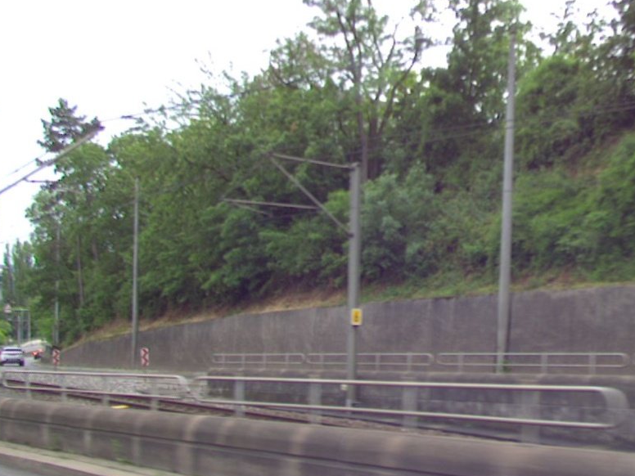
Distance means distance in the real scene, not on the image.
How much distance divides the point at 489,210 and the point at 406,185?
12.1 feet

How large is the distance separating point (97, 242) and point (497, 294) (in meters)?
44.8

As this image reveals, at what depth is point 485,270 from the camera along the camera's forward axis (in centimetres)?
3078

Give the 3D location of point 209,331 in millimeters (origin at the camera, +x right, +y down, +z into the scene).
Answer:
(-5599, 4903, 44416)

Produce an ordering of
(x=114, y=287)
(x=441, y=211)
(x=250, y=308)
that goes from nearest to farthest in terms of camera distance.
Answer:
(x=441, y=211)
(x=250, y=308)
(x=114, y=287)

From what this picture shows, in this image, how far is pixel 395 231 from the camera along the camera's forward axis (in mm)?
33654

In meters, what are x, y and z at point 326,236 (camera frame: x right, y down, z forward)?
(0.48, -0.05, 38.42)

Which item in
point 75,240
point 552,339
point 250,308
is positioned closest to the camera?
point 552,339

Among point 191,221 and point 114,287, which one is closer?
point 191,221

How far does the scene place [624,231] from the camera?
25.8 metres

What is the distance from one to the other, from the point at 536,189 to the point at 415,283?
6.10 metres

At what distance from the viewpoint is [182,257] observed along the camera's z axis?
2102 inches

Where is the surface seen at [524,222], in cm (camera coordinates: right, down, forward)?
(769, -61, 2984)

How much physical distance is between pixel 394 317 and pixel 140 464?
23.2 m

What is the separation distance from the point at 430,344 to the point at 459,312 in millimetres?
1791

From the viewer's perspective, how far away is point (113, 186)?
59886 mm

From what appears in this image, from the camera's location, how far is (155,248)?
5301cm

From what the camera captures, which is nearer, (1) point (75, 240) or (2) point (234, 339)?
(2) point (234, 339)

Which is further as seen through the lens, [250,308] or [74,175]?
[74,175]

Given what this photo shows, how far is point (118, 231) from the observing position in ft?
199

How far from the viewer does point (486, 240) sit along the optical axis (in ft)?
103

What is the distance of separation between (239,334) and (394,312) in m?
12.1

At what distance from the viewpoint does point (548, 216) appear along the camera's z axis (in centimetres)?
2984
